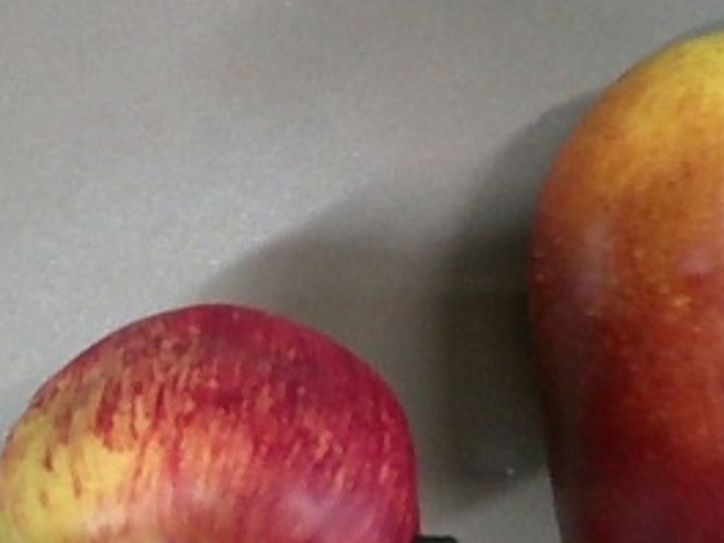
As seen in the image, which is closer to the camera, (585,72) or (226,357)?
(226,357)

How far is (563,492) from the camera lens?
212 mm

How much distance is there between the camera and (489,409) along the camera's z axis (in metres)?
0.247

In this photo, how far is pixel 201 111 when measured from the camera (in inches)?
9.52

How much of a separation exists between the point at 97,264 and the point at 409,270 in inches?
2.87

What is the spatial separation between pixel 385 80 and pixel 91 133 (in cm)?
6.9

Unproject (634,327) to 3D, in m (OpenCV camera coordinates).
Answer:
(0.048, 0.010, 0.193)

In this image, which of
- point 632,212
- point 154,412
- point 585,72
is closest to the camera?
point 154,412

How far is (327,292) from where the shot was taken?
245mm

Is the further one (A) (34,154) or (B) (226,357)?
(A) (34,154)

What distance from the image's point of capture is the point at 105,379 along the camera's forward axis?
5.72 inches

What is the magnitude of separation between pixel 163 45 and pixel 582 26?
95 millimetres

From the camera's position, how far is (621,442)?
19.6 centimetres

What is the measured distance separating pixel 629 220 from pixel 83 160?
124mm

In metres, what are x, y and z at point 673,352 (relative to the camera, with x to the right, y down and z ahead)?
(0.054, 0.014, 0.191)

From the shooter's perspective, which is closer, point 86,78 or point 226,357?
point 226,357

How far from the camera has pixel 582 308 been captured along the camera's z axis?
0.200 meters

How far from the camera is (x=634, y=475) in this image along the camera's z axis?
0.196 m

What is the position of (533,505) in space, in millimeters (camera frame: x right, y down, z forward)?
(38, 53, 249)

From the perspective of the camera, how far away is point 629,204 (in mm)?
196

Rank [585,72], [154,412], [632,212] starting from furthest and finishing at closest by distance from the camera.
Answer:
1. [585,72]
2. [632,212]
3. [154,412]
